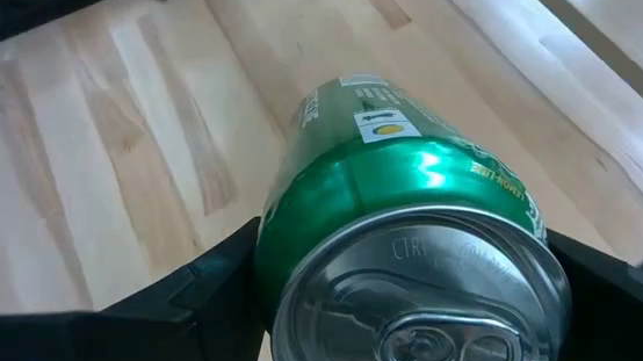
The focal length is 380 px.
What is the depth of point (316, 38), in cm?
36.8
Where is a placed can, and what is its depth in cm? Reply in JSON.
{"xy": [411, 280], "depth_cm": 6.5}
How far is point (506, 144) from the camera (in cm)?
31.7
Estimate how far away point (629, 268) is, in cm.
7.3
